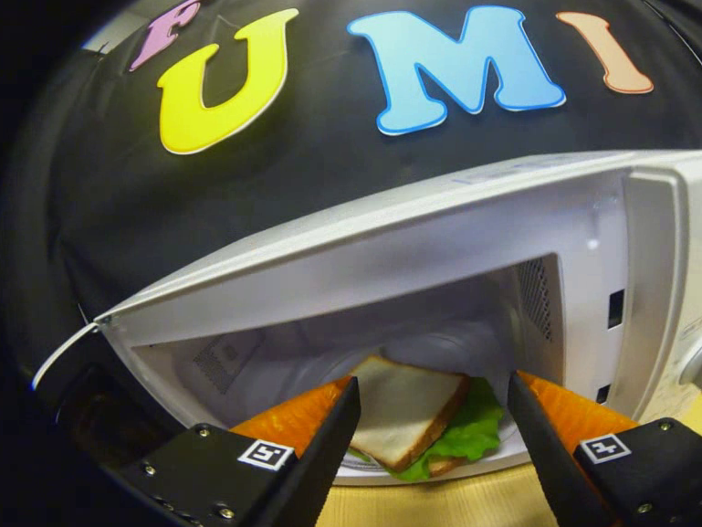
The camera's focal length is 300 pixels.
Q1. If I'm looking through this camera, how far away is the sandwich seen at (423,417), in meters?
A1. Roughly 0.189 m

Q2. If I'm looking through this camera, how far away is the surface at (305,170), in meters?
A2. Roughly 0.423 m

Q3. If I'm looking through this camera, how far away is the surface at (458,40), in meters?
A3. Roughly 0.336 m

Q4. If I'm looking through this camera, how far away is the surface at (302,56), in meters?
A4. Roughly 0.378 m

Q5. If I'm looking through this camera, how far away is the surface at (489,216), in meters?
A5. Roughly 0.086 m

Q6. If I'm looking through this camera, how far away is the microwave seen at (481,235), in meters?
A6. Roughly 0.090 m

